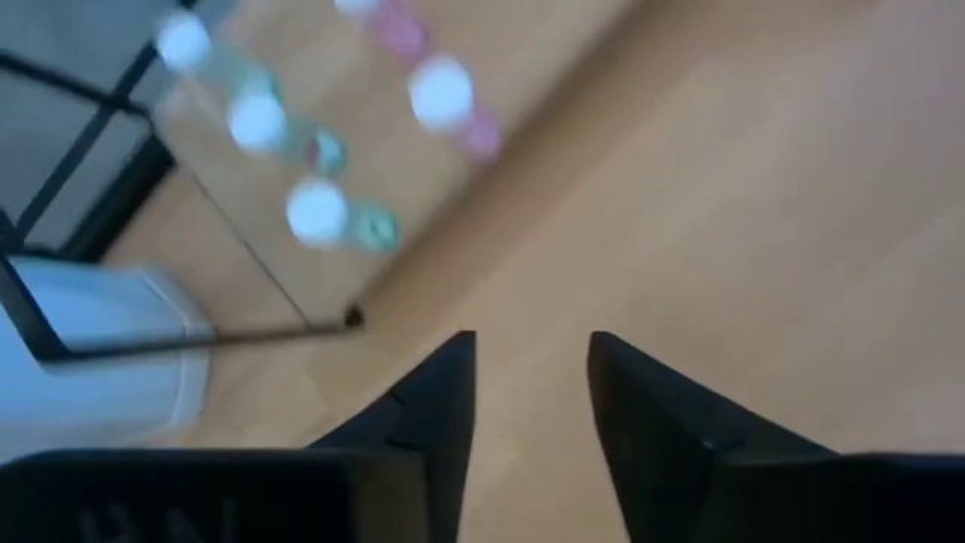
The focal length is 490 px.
State the distance between the gripper fingertips and the white cap at pixel x=317, y=198. Round it. Don't use digits.
Answer:
fifteen centimetres
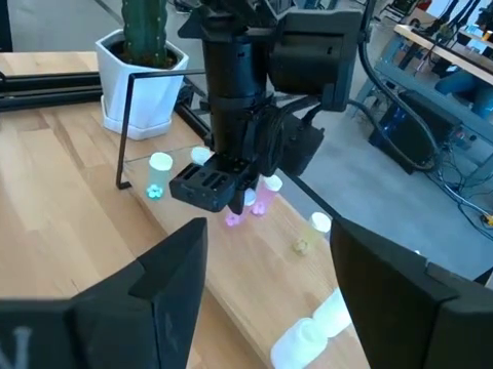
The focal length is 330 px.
State the distance between the gripper fingertips and the pink-topped bottle at pixel x=230, y=221. Round it. Don't use digits.
Answer:
thirty-four centimetres
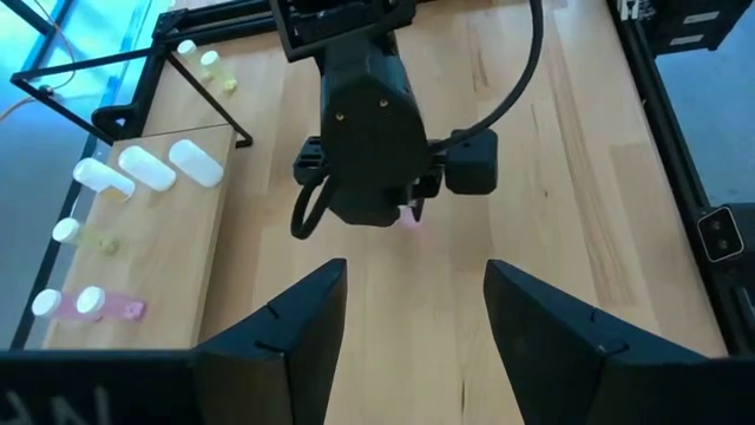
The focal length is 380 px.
State the distance between the gripper fingertips and the pink-topped bottle at pixel x=100, y=302. Round it. Don't use digits.
Answer:
forty centimetres
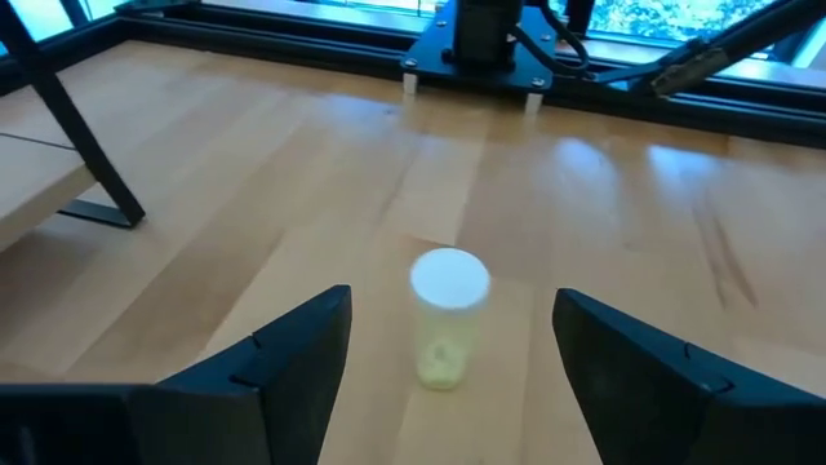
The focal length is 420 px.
State the distance between the gripper fingertips and the yellowish bottle at pixel x=448, y=273. Round it. Don't use digits.
Answer:
three centimetres
